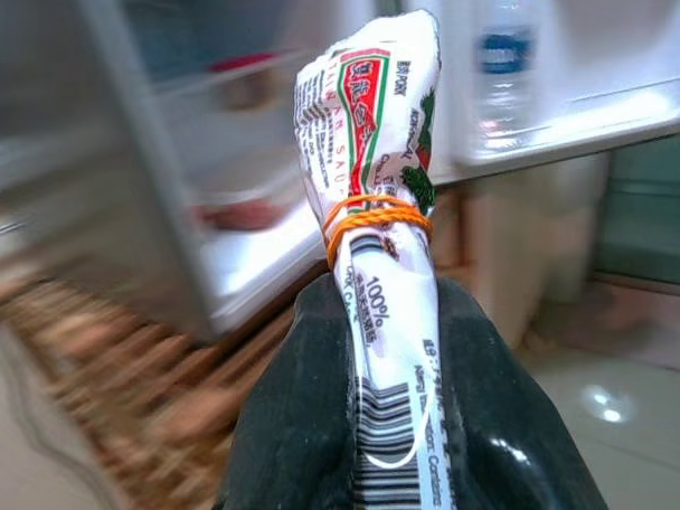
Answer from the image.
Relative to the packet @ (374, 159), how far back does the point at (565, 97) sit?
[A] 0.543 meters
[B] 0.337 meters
A
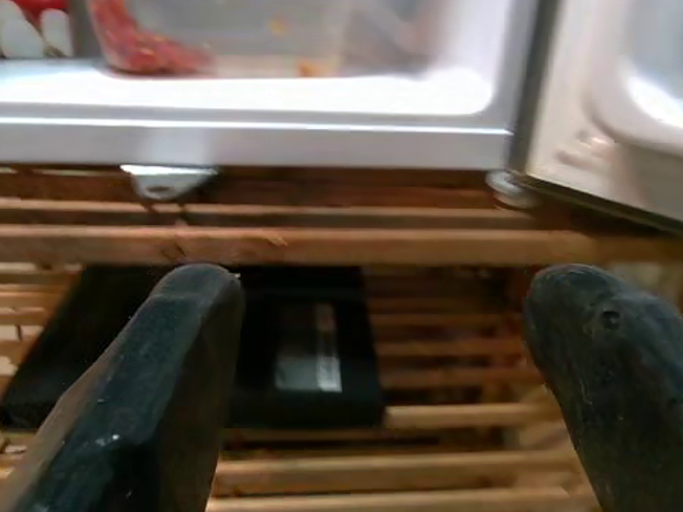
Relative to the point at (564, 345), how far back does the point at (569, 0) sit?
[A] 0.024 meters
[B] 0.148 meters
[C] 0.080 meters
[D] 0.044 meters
B
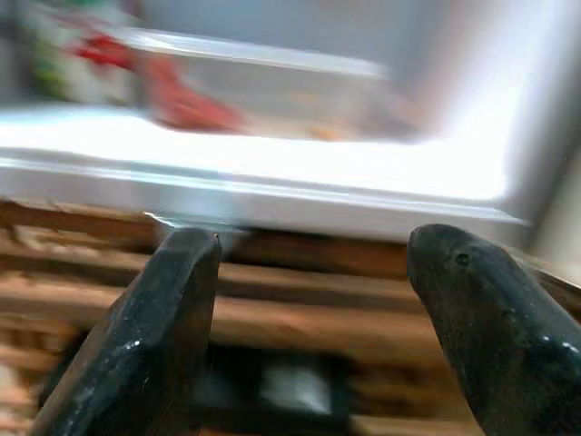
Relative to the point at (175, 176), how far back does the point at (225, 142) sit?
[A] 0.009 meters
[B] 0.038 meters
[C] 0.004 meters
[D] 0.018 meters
B
